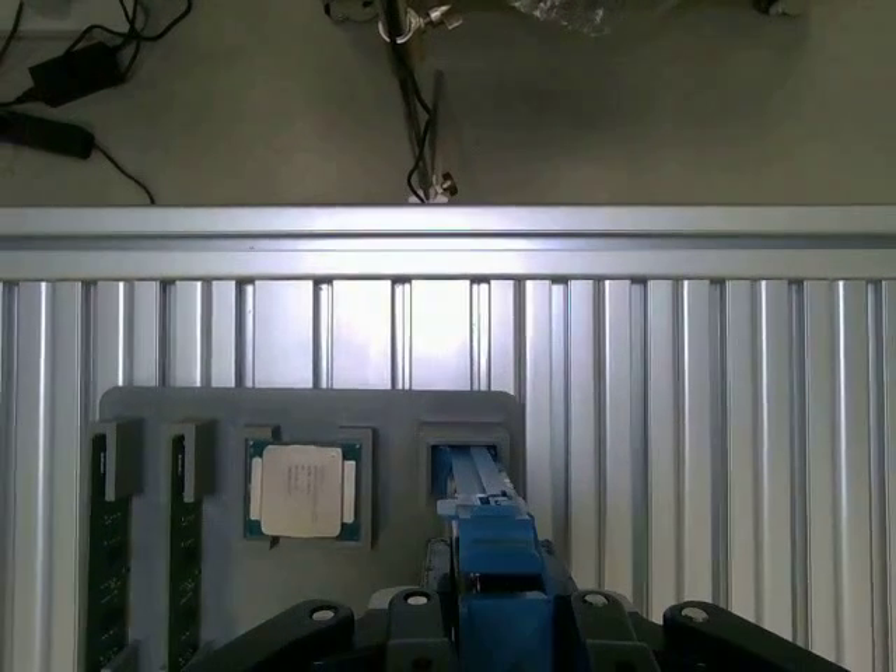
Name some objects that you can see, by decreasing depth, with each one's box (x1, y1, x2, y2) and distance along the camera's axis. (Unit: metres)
1. black power adapter: [28, 42, 125, 108], 1.116 m
2. gray plastic tray: [101, 388, 525, 671], 0.265 m
3. green RAM module: [168, 434, 203, 672], 0.254 m
4. green RAM module: [84, 434, 130, 672], 0.250 m

